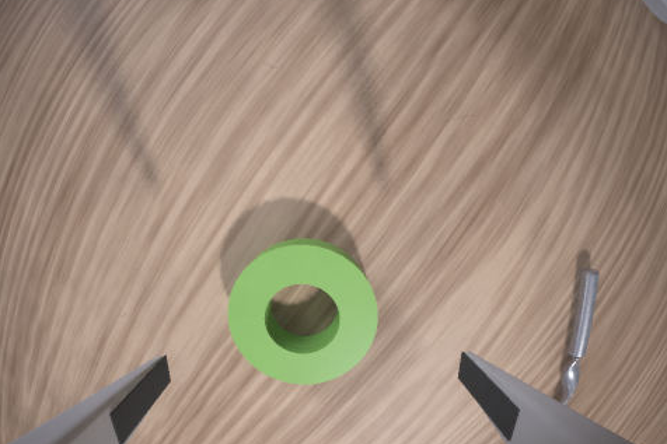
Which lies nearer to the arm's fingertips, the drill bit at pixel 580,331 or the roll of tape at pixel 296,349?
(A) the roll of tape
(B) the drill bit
A
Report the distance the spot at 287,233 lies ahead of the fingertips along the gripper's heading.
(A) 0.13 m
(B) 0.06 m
B
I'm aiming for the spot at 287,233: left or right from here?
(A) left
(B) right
A
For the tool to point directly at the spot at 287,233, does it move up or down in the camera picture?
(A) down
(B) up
B
